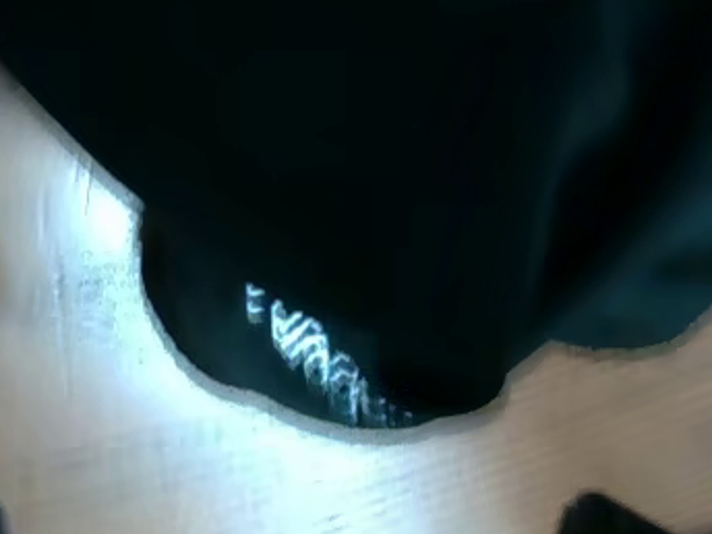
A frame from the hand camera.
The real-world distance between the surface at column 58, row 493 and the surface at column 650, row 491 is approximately 16.9 centimetres.
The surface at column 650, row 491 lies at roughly 20.9 centimetres from the camera.
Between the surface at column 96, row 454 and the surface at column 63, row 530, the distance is 2.4 centimetres.
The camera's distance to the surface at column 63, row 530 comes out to 14.2 centimetres.
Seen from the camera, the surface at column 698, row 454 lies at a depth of 20.6 centimetres.
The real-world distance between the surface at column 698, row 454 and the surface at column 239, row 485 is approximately 13.8 centimetres.
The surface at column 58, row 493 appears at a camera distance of 13.6 centimetres.
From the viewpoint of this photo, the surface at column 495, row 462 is 17.8 centimetres away.
